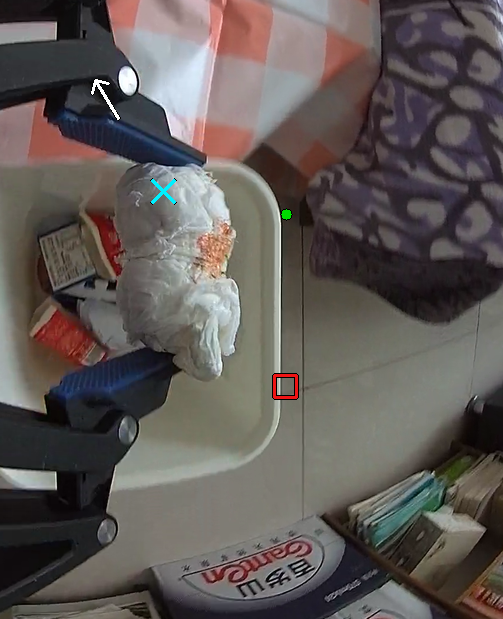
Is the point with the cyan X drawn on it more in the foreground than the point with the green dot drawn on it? Yes
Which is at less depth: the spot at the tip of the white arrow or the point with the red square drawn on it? spot at the tip of the white arrow
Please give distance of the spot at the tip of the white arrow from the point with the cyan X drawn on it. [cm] 3.6
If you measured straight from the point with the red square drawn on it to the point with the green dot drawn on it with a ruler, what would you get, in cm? 27.9
